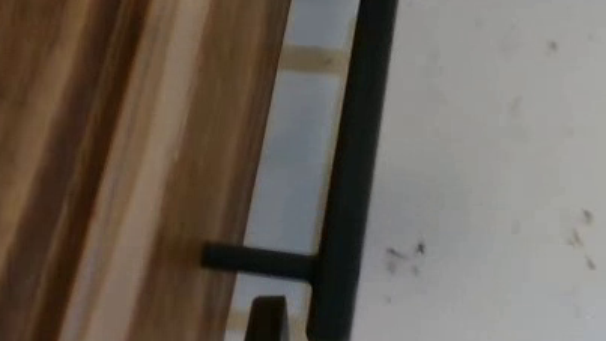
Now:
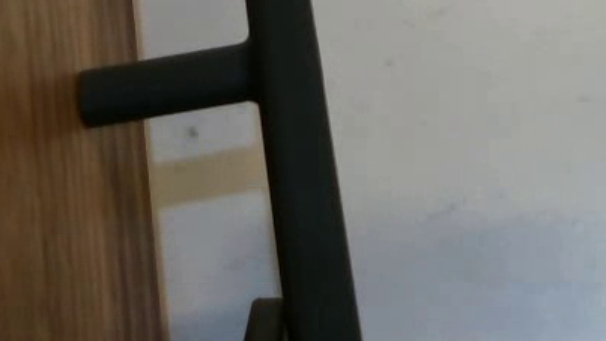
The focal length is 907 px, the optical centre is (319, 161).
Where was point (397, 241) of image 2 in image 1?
out of view
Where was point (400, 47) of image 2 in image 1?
out of view
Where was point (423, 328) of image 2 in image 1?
out of view
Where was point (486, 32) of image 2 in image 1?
out of view
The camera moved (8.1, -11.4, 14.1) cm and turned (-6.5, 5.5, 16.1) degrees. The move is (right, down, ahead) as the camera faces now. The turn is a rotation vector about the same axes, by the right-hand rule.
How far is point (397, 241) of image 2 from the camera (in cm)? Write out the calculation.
In image 1: out of view, so can't triangulate
Estimated depth ≈ 25.6 cm
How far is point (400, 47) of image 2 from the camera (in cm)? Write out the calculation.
In image 1: out of view, so can't triangulate
Estimated depth ≈ 27.3 cm
